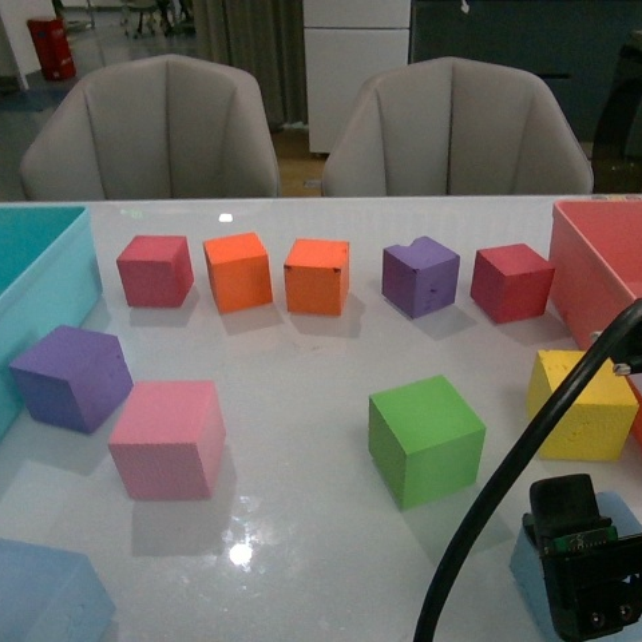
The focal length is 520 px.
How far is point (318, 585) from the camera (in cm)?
32.9
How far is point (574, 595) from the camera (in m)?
0.184
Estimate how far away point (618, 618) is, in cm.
18.8
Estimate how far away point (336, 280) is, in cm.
54.0
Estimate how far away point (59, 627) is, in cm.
26.9
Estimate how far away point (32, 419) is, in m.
0.436
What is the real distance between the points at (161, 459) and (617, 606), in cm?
27.5
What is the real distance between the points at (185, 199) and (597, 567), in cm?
97.3
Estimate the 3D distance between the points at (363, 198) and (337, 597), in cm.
74.3
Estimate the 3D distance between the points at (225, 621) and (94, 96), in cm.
97.8
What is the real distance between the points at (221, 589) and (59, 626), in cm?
9.7
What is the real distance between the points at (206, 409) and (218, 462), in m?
0.058
